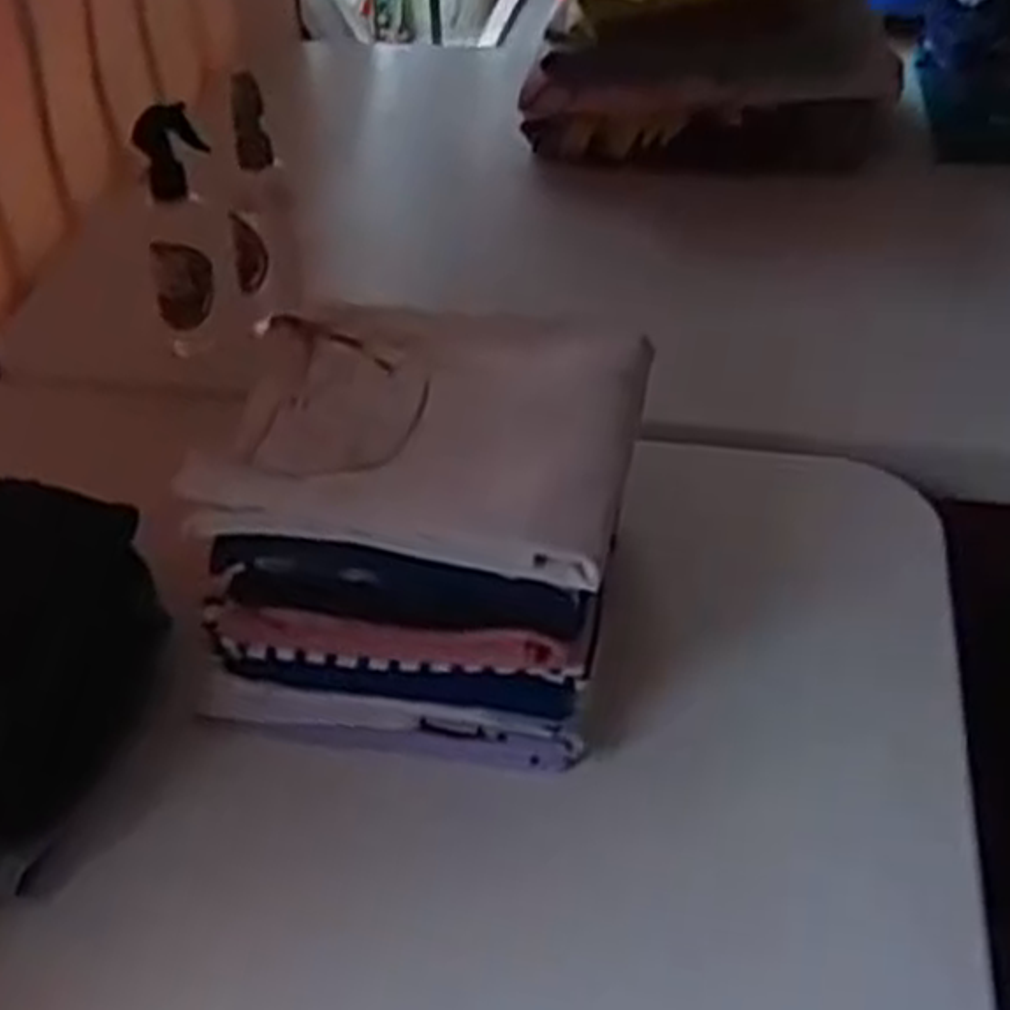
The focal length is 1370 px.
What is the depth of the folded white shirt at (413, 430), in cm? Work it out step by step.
Opposite edges: (184, 463), (616, 525)
Physical span ≈ 23.8 cm
Span in the image = √((616 - 184)² + (525 - 463)²) = 436 px
Depth = focal length × physical span / span in the image = 1370 × 23.8 / 436 = 74.8 cm
